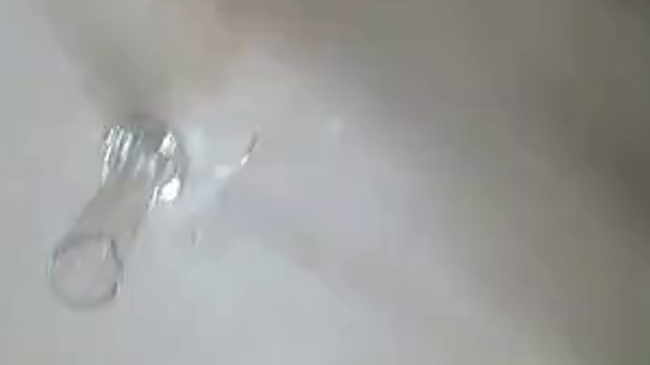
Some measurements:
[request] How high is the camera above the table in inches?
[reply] 23.2 inches
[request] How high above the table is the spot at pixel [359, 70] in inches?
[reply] 0.0 inches
